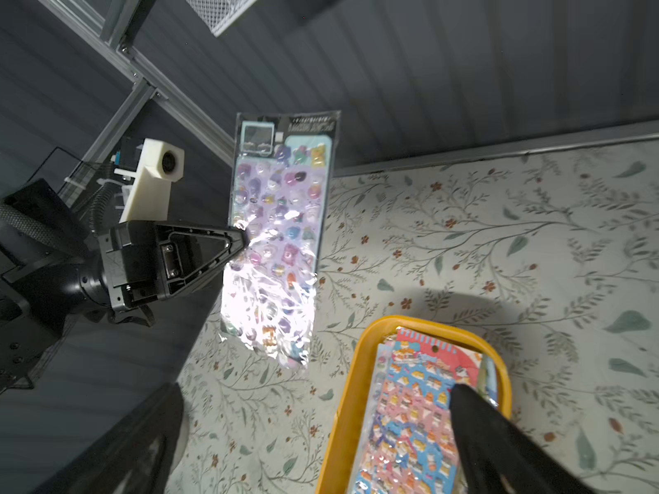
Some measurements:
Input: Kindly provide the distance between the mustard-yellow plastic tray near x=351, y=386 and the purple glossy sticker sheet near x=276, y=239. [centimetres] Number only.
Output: 20.9
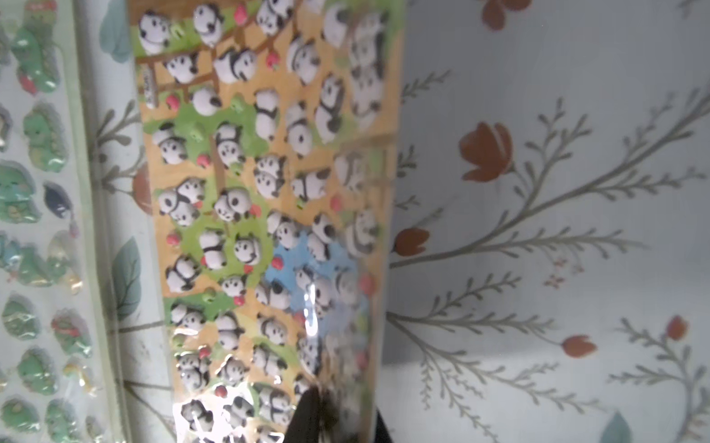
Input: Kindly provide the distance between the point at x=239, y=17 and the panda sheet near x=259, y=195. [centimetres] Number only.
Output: 4.6
